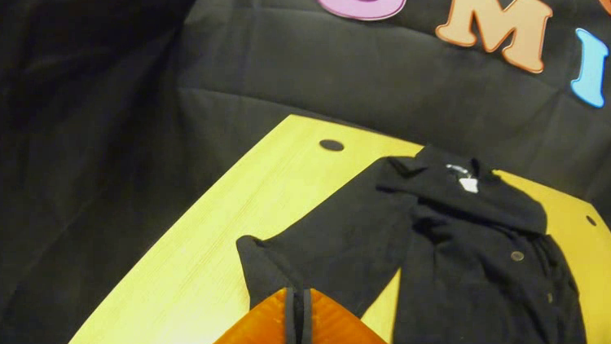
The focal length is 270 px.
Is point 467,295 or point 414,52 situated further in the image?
point 414,52

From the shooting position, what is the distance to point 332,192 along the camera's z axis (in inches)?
14.31

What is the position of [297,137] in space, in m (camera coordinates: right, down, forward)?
(-0.015, -0.079, 0.513)

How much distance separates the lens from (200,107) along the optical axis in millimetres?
801

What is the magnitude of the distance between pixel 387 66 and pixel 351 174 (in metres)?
0.388

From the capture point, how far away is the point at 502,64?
469 millimetres

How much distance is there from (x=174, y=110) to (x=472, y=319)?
2.992 ft

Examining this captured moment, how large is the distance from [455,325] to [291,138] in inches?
17.48

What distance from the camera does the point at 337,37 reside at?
605 millimetres

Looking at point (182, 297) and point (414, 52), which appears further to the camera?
point (414, 52)

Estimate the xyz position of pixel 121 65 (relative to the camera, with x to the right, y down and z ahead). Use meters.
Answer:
(-0.425, -0.287, 0.438)

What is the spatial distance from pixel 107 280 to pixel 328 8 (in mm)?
1013

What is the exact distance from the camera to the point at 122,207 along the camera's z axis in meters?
0.542

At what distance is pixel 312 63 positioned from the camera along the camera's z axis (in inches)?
25.88

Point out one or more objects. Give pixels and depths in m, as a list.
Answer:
- yellow wooden table (189, 277): 0.207 m
- black buttoned garment (482, 285): 0.214 m

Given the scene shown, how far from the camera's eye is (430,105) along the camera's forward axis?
60.0cm

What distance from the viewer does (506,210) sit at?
0.310m

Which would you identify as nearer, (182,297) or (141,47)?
(182,297)
